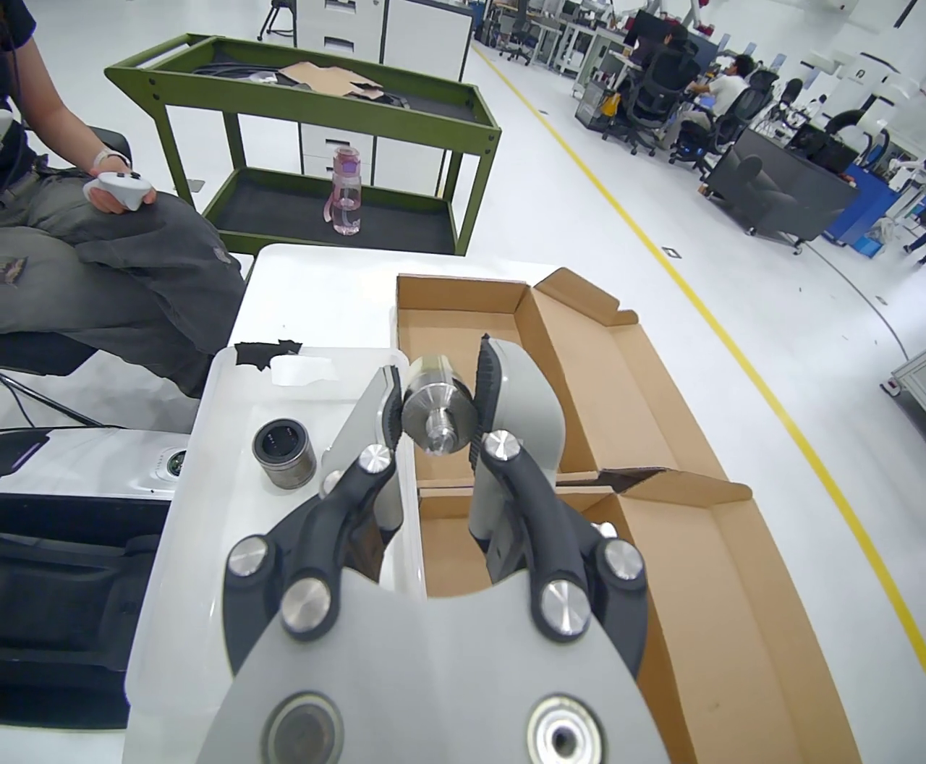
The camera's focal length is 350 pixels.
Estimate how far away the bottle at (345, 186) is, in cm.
88.3
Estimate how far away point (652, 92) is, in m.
3.161
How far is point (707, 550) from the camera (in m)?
0.395
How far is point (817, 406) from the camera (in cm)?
162.4
